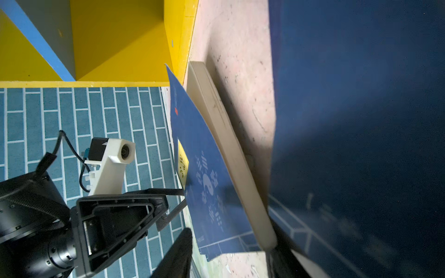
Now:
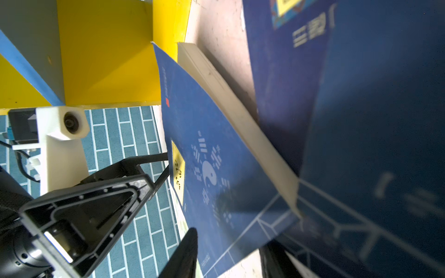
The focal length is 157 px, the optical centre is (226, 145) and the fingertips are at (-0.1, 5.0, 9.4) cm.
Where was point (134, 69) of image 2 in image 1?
[143, 49]
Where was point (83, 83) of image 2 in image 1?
[93, 60]
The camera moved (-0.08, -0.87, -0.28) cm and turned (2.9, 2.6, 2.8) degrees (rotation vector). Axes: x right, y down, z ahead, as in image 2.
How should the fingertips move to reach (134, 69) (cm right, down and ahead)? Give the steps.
Match in image 1: (143, 49)
Lens distortion: small
With the camera's turn undone = (143, 49) rotated by (-2.9, -2.6, -2.8) degrees = (132, 62)
Shift in y = 62 − 69 = -7 px, too small to triangulate
Estimated depth ≈ 23.8 cm
Right of the camera ≈ -14.0 cm
Down from the camera ≈ -10.8 cm
Offset = (right, down, depth) − fingertips = (-14.0, -10.8, 23.8) − (-0.1, 5.0, 9.4) = (-13.9, -15.8, 14.4) cm
Between the fingers? no
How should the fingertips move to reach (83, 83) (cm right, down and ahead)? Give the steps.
Match in image 1: (93, 60)
Lens distortion: small
With the camera's turn undone = (93, 60) rotated by (-2.9, -2.6, -2.8) degrees = (80, 74)
Shift in y = 74 − 83 = -9 px, too small to triangulate
Estimated depth ≈ 20.4 cm
Right of the camera ≈ -18.6 cm
Down from the camera ≈ -7.6 cm
Offset = (right, down, depth) − fingertips = (-18.6, -7.6, 20.4) − (-0.1, 5.0, 9.4) = (-18.5, -12.6, 11.0) cm
Between the fingers? no
